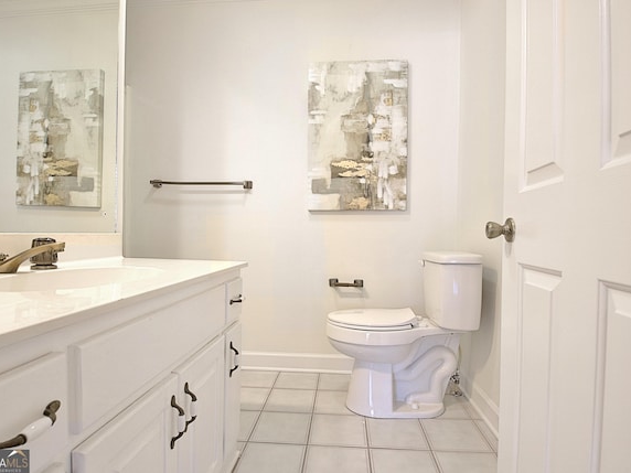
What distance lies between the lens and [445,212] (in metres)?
2.12

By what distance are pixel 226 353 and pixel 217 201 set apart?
1298mm

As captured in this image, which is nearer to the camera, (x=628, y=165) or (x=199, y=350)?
(x=628, y=165)

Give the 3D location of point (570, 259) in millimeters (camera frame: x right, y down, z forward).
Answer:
(434, 39, 591)

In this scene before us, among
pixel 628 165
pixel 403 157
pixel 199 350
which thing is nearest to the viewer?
pixel 628 165

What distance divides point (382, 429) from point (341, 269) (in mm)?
899

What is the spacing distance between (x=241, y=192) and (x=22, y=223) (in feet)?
4.00

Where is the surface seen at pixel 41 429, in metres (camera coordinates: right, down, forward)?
(-0.33, 0.23, 0.41)

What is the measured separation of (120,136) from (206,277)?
0.98 meters

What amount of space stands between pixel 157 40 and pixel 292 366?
227cm

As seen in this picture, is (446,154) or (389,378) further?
(446,154)

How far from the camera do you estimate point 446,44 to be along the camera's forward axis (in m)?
2.10

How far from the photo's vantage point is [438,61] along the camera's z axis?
211 cm

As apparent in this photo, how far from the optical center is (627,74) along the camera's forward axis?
472 mm

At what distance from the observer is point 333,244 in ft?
7.08

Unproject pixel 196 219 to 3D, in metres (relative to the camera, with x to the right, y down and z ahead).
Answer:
(-0.77, -0.11, 2.23)

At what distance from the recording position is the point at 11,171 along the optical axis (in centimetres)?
106

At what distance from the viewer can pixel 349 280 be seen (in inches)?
84.5

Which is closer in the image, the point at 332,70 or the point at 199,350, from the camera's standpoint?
the point at 199,350

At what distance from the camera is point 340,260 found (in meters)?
2.16

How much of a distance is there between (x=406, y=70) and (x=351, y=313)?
1482 mm

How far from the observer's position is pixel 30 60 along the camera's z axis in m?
1.09

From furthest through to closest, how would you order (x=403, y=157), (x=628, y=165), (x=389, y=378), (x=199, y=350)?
(x=403, y=157) → (x=389, y=378) → (x=199, y=350) → (x=628, y=165)
